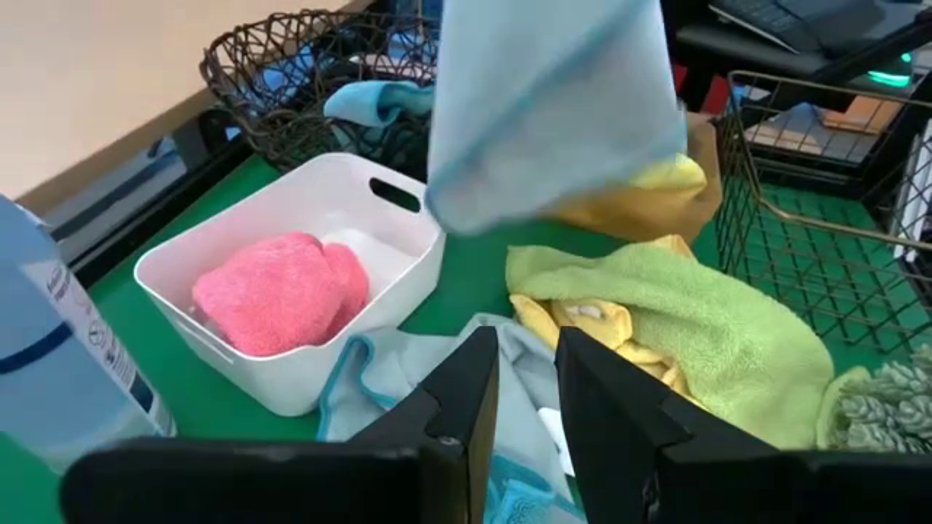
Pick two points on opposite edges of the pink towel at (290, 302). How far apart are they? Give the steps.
Actual size: about 7.2 cm
Endpoints: (252, 245), (318, 344)
Apparent size = sqrt((318 - 252)^2 + (344 - 245)^2) = 119 px
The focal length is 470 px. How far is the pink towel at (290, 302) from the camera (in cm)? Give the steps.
Distance from the camera = focal length * actual size / apparent size = 470 * 7.2 / 119 = 28.4 cm
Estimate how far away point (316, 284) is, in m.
0.28
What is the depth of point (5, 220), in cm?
18.1
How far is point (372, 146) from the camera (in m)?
0.42
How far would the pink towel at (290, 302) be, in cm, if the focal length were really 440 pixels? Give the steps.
Distance from the camera = focal length * actual size / apparent size = 440 * 7.2 / 119 = 26.6 cm
